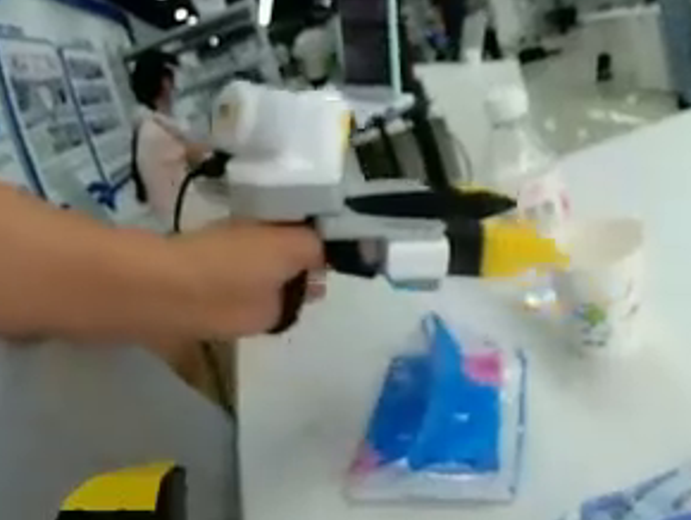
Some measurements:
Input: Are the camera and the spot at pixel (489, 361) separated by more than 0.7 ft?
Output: yes
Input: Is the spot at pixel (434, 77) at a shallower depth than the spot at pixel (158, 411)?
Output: no
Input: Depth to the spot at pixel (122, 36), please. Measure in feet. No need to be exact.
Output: 15 ft
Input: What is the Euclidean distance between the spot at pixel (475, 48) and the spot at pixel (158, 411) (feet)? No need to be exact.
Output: 8 ft
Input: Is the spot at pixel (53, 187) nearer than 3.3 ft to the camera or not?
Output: no
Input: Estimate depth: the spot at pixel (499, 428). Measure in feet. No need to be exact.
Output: 1 ft
